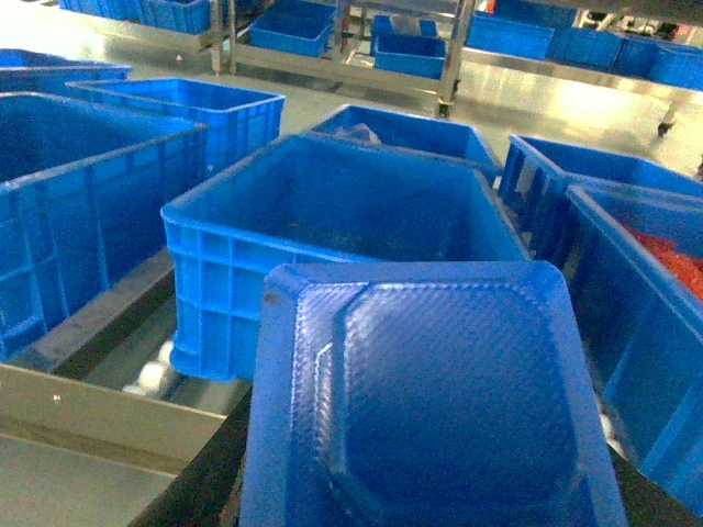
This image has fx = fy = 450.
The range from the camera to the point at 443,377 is 6 centimetres.
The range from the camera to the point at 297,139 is 73 centimetres.
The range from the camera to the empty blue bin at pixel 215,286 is 38 centimetres.
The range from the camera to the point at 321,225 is 78 centimetres.
